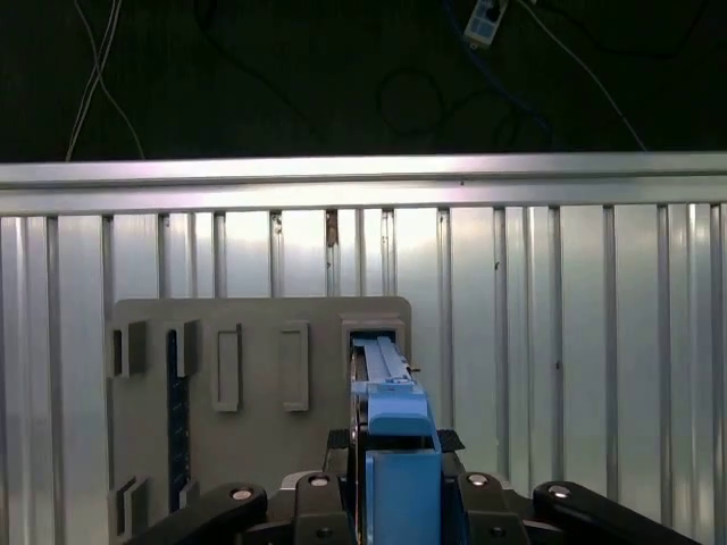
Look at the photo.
<question>How far into the scene is the disk at pixel (x=393, y=453), counting from the camera? A rough figure will do. Use a full sentence.</question>
<answer>Along the camera's viewing axis, the disk at pixel (x=393, y=453) is 12 centimeters out.</answer>
<question>From the camera's point of view, is the spot at (x=440, y=466) or the fixture at pixel (x=262, y=374) farther away? Use a full sentence.</question>
<answer>Given the fixture at pixel (x=262, y=374) and the spot at (x=440, y=466), the farther one from the lens is the fixture at pixel (x=262, y=374).</answer>
<question>closer one? the spot at (x=673, y=18) / the spot at (x=273, y=379)
Use a full sentence.</question>
<answer>The nearer to the camera, of the spot at (x=673, y=18) and the spot at (x=273, y=379), is the spot at (x=273, y=379).</answer>
<question>quick q: the spot at (x=236, y=221) under 20 centimeters from the cam?</question>
<answer>No</answer>
<question>How far does the spot at (x=424, y=94) lie from the point of view of this shot? A rough figure will do. Use a full sentence.</question>
<answer>The spot at (x=424, y=94) is at a depth of 115 centimeters.</answer>
<question>What is the distance between the camera and the spot at (x=300, y=467)? A rough figure will do. Use a full sentence.</question>
<answer>In this image, the depth of the spot at (x=300, y=467) is roughly 31 centimeters.</answer>
<question>Length of the straight line joining the fixture at pixel (x=262, y=374) and the disk at pixel (x=393, y=453)? A rough figure will do. Use a full sentence.</question>
<answer>A straight line from the fixture at pixel (x=262, y=374) to the disk at pixel (x=393, y=453) would be 20 centimeters long.</answer>
